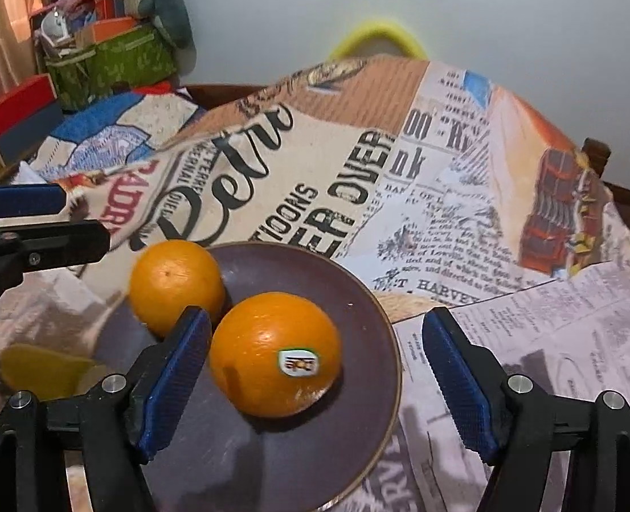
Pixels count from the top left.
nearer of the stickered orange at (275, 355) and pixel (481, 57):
The stickered orange at (275, 355).
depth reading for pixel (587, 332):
20.8 centimeters.
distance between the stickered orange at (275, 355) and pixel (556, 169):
42.2 centimeters.
